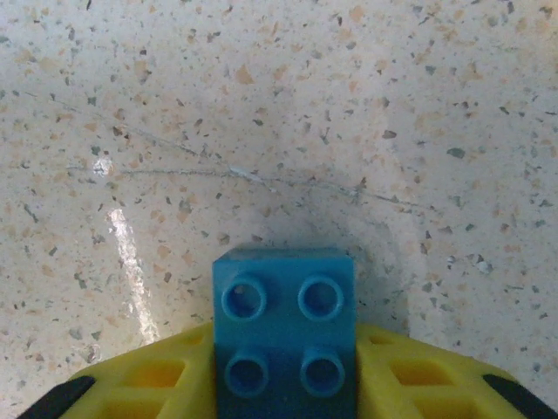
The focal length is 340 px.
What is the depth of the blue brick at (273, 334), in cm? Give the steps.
True size ≈ 3.1 cm
Opposite edges: (213, 335), (354, 333)
Size in the image = √((354 - 213)² + (335 - 333)²) = 141 px
Depth = focal length × true size / size in the image = 340 × 3.1 / 141 = 7.5 cm
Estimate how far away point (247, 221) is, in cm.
9.5
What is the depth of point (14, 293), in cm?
9.9
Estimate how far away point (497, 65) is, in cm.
9.1
